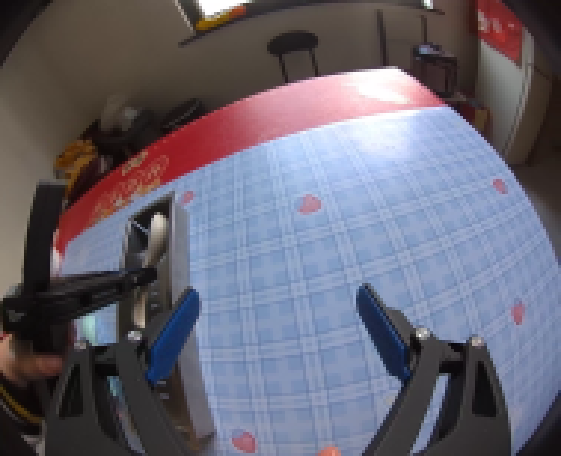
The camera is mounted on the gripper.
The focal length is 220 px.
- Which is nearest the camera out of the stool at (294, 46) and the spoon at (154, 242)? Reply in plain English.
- Looks like the spoon.
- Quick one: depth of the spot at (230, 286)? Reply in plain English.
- 8.2 inches or so.
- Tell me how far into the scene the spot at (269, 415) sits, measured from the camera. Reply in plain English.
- Roughly 5.4 inches.
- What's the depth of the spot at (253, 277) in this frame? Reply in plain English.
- Close to 8.1 inches.
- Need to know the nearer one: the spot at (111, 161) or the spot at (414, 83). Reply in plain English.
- The spot at (414, 83), by the look of it.
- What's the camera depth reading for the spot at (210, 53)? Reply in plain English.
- 29.8 inches from the camera.
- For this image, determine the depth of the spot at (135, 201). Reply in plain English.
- It's roughly 13.8 inches from the lens.
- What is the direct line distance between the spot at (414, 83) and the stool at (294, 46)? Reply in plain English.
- Just about 29.1 inches.
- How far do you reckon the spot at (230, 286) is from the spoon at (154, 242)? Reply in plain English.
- Somewhere around 4.2 inches.
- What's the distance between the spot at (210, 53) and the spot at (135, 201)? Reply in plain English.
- My estimate is 36.2 inches.
